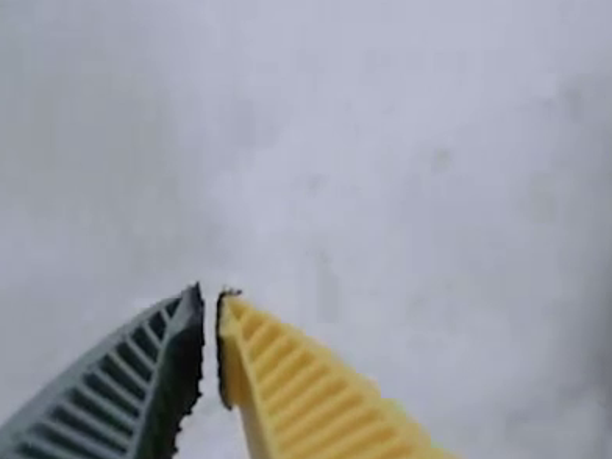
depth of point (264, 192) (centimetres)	16.1
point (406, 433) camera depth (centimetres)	10.0
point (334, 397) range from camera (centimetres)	10.7
